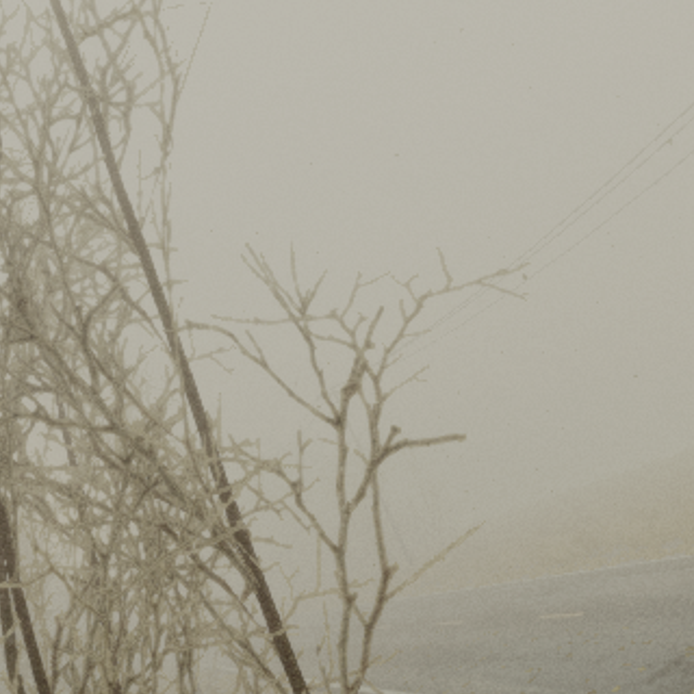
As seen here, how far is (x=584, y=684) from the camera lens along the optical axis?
10787 millimetres

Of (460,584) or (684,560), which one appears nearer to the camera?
(684,560)

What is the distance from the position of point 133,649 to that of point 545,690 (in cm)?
877

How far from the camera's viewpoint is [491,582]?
24400mm

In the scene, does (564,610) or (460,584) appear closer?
(564,610)

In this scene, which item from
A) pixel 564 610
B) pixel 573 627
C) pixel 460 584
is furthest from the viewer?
pixel 460 584

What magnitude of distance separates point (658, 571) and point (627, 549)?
5478 mm

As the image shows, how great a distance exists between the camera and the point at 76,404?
16.1 feet

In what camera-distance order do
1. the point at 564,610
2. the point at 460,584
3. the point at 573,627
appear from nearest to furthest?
the point at 573,627, the point at 564,610, the point at 460,584

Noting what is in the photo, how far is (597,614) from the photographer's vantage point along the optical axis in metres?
14.1

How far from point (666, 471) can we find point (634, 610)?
72.6ft

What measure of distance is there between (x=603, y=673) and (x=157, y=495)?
902 cm

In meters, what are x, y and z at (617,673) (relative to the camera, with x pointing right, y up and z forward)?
(4.03, -4.97, 10.66)

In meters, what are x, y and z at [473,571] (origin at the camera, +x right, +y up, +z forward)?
(5.11, -9.35, 28.78)

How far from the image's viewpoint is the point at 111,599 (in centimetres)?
304

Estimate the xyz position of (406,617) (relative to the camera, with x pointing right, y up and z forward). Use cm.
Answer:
(196, -936, 2372)

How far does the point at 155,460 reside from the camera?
4.43 m

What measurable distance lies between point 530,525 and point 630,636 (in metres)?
24.7

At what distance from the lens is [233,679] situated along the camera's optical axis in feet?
90.8

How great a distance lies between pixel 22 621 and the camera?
13.9 feet

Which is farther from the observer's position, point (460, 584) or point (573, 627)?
point (460, 584)

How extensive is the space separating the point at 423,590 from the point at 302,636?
5756mm
